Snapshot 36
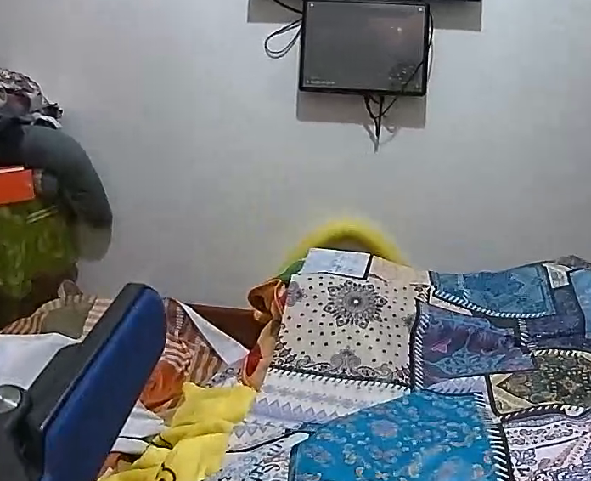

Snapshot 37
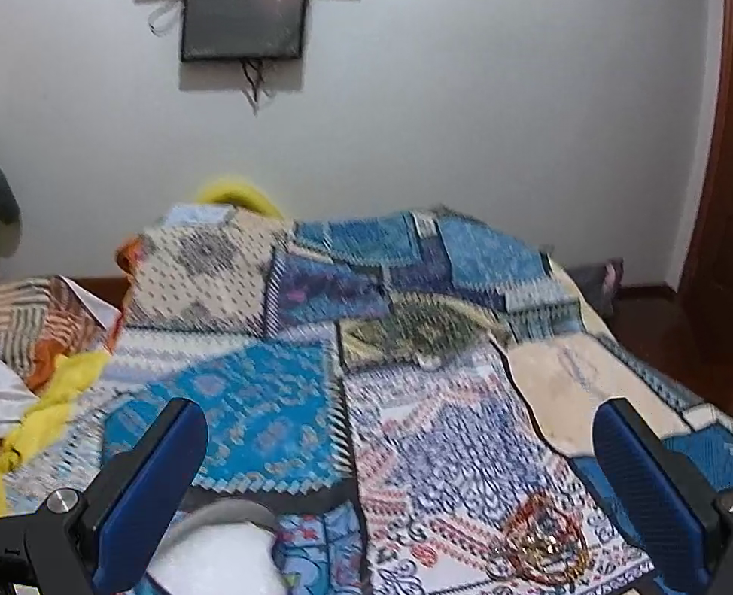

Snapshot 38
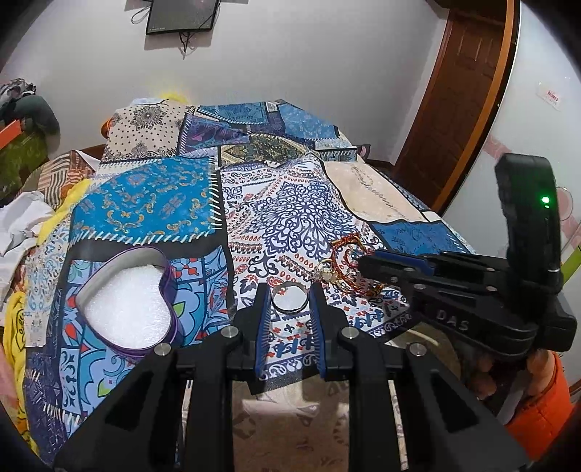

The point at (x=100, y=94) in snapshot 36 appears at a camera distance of 1.7 m.
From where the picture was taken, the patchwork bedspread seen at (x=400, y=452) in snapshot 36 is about 0.5 m away.
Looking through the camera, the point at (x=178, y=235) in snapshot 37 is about 0.7 m away.
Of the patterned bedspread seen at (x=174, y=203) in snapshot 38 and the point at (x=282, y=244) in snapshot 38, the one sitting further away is the patterned bedspread seen at (x=174, y=203) in snapshot 38.
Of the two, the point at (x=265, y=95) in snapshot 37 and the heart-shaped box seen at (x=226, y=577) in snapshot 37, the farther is the point at (x=265, y=95) in snapshot 37.
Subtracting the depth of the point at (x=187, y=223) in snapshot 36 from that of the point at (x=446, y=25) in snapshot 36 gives -0.3 m.
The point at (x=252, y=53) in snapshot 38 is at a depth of 1.0 m.
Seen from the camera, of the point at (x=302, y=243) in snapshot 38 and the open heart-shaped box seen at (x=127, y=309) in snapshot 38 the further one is the point at (x=302, y=243) in snapshot 38.
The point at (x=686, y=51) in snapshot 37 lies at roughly 1.5 m from the camera.
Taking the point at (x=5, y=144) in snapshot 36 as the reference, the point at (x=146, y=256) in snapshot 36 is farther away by 0.4 m.
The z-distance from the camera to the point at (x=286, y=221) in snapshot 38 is 0.2 m.
